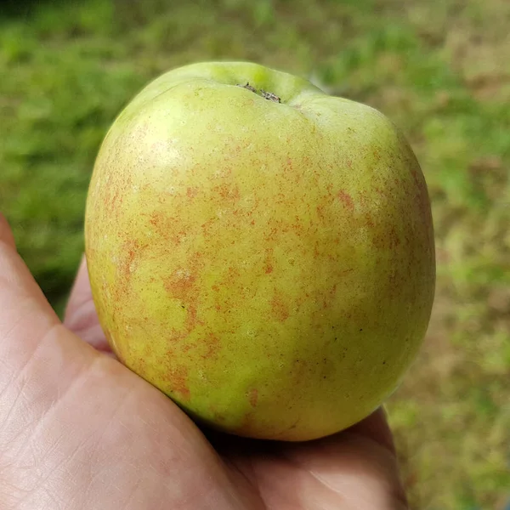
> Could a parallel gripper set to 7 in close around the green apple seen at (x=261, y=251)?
Yes
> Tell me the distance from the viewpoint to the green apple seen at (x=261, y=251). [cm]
18.8 cm
